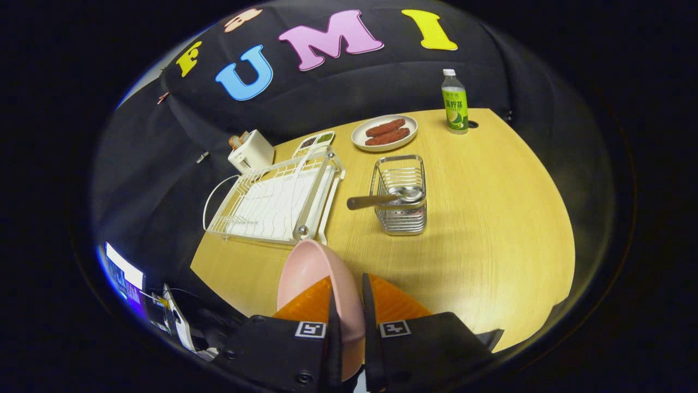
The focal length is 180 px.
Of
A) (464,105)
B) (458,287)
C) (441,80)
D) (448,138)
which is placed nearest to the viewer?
(458,287)

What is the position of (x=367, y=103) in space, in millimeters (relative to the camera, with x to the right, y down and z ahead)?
(56, -447, 590)

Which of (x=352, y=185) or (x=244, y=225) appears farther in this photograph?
(x=244, y=225)

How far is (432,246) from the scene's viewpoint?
24.9 cm

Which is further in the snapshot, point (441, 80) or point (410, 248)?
point (441, 80)

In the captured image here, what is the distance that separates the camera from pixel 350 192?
0.389 meters

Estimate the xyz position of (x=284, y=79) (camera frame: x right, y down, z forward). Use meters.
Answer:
(-0.269, -0.562, 0.495)

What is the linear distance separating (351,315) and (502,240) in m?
0.260

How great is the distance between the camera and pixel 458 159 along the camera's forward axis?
13.20 inches

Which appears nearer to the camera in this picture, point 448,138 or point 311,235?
point 311,235

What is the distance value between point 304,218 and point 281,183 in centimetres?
29.2

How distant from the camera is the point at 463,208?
266mm

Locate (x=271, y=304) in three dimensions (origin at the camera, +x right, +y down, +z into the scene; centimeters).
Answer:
(-15.9, 22.4, 26.8)

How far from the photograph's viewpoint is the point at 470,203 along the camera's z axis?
0.867ft

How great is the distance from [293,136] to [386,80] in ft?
1.626

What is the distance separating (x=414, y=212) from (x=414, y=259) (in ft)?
0.279

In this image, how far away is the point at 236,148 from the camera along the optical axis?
0.541 m

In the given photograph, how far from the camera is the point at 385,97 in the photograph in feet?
1.838

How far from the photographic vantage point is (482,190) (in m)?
0.269

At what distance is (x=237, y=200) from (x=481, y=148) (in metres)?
0.819

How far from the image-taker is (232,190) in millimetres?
505

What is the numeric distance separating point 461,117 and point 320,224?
44.4 cm

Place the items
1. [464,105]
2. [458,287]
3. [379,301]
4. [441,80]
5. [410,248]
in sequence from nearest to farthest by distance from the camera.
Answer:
[379,301]
[458,287]
[410,248]
[464,105]
[441,80]
